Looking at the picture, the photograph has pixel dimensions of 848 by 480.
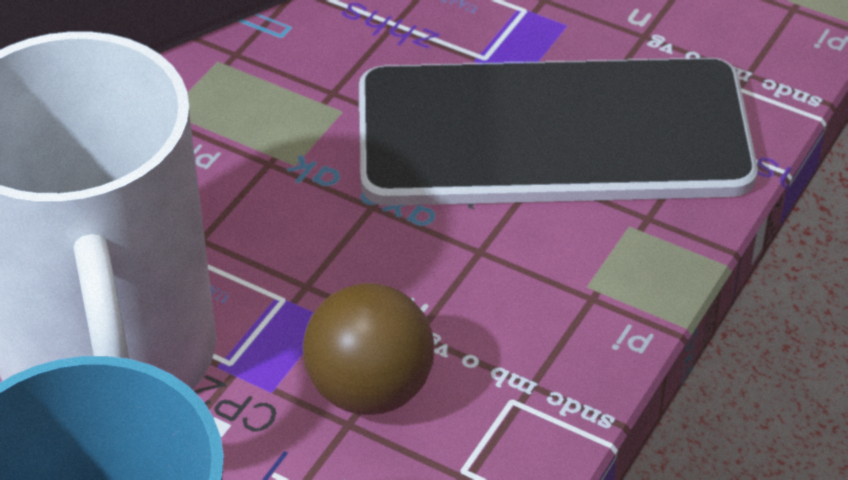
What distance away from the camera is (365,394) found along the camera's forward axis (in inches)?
24.98

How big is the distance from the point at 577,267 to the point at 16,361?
19.7cm

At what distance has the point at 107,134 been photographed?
0.66 metres

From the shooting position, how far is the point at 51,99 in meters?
0.64

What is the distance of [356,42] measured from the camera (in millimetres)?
787

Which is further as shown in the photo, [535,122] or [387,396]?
[535,122]

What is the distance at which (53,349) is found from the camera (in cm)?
62.8

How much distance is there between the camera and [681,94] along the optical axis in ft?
2.47

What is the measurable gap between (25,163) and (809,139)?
290 mm

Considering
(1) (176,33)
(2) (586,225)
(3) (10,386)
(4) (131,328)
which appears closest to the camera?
(3) (10,386)

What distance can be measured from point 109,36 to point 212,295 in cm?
11.1

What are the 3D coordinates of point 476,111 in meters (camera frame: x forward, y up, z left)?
(0.747, 0.048, -0.020)

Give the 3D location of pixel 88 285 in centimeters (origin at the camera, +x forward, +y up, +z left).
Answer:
(57.7, -1.3, 9.7)

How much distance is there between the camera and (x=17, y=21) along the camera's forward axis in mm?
723

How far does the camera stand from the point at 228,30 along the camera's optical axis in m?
0.79

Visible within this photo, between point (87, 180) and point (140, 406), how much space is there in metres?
0.15

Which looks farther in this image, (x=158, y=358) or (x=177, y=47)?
(x=177, y=47)
